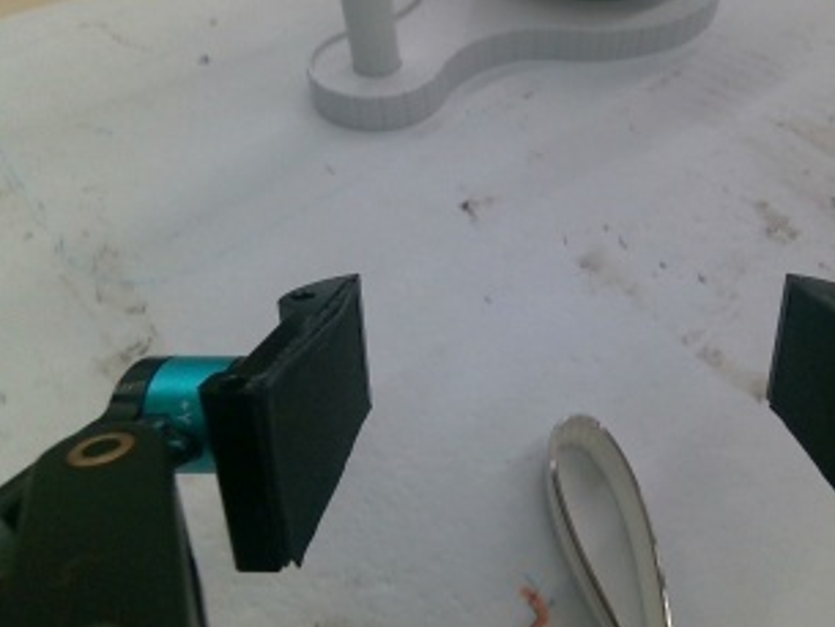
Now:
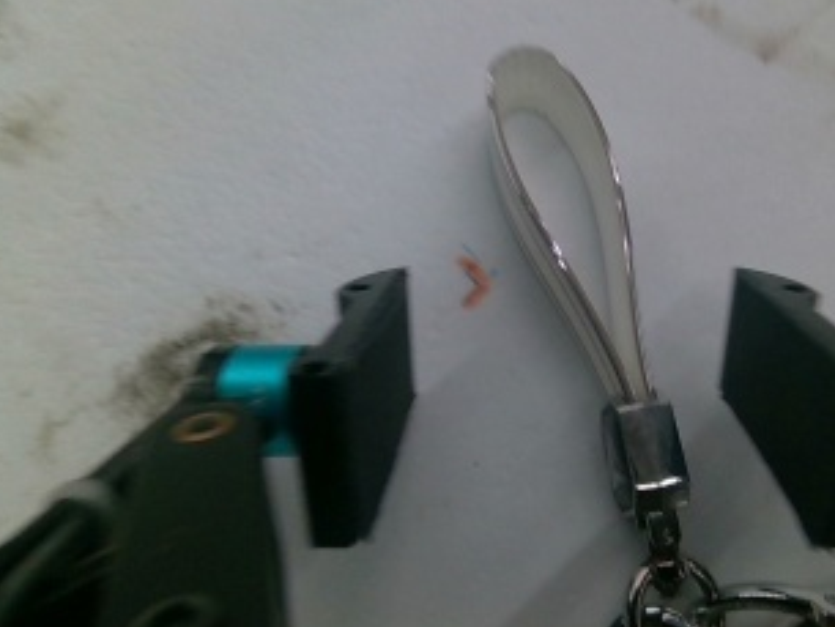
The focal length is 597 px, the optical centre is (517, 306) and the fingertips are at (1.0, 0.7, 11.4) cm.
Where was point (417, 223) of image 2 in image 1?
[487, 553]
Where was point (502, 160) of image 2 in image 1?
[552, 492]
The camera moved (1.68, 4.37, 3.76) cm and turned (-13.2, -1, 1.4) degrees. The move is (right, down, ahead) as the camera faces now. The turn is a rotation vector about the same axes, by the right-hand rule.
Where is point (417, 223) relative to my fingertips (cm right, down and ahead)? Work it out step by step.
In image 1: (487, 553)
Lens distortion: small
With the camera's turn undone = (487, 553) rotated by (13.2, 1, -1.4) degrees = (503, 404)
Disparity in y = 404 - 223 = 181 px
Pixels from centre = 404 - 306 = 98 px
Depth = (focal length * move down - pixels from centre * move ahead) / disparity = (597 * 4.37 - 98 * 3.76) / 181 = (2608.89 - 368.48) / 181 = 2240.41 / 181 = 12.4 cm
Right of the camera = (x - centre x) * depth / focal length = (417 - 517) * 12.4 / 597 = -2.1 cm
Down from the camera = (y - centre y) * depth / focal length = (223 - 306) * 12.4 / 597 = -1.7 cm
Offset = (right, down, depth) - fingertips = (-2.1, -1.7, 12.4) - (1.0, 0.7, 11.4) = (-3.1, -2.4, 1.0) cm
Would closing now pinch that exact spot? no
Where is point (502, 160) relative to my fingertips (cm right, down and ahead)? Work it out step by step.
In image 1: (552, 492)
Lens distortion: small
With the camera's turn undone = (552, 492) rotated by (13.2, 1, -1.4) degrees = (563, 348)
Disparity in y = 348 - 160 = 188 px
Pixels from centre = 348 - 306 = 42 px
Depth = (focal length * move down - pixels from centre * move ahead) / disparity = (597 * 4.37 - 42 * 3.76) / 188 = (2608.89 - 157.92) / 188 = 2450.97 / 188 = 13.0 cm
Right of the camera = (x - centre x) * depth / focal length = (502 - 517) * 13.0 / 597 = -0.3 cm
Down from the camera = (y - centre y) * depth / focal length = (160 - 306) * 13.0 / 597 = -3.2 cm
Offset = (right, down, depth) - fingertips = (-0.3, -3.2, 13.0) - (1.0, 0.7, 11.4) = (-1.3, -3.9, 1.6) cm
Would closing now pinch that exact spot? no
